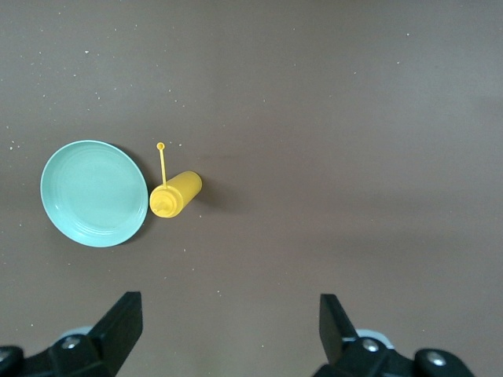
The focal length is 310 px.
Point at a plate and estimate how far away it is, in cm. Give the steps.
Position in the image: (93, 186)
Edges: (54, 153), (134, 233)
Size in pixels = sqrt((134 - 54)^2 + (233 - 153)^2) = 113 px
Real size ≈ 19.8 cm
Depth = focal length * real size / size in pixels = 310 * 19.8 / 113 = 54.3 cm
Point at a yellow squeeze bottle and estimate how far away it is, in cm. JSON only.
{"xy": [170, 196], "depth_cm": 41.5}
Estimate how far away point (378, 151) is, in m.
0.539
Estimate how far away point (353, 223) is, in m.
0.566
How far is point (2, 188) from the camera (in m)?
0.576
